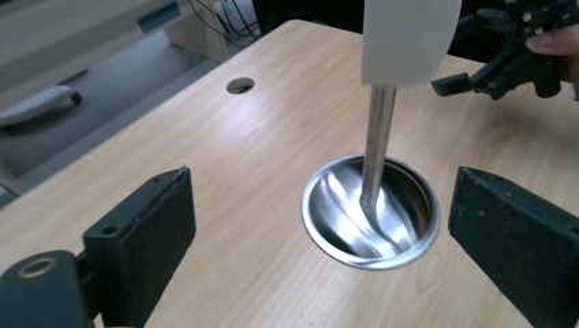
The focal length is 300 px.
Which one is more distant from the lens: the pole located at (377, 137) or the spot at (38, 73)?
the spot at (38, 73)

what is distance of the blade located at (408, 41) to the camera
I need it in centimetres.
17.6 cm

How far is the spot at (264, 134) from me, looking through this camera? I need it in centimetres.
42.3 cm

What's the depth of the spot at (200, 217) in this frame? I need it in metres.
0.344 m

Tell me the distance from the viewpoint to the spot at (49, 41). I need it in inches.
42.8 in

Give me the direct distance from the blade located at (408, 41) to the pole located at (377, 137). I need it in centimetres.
9.6 cm

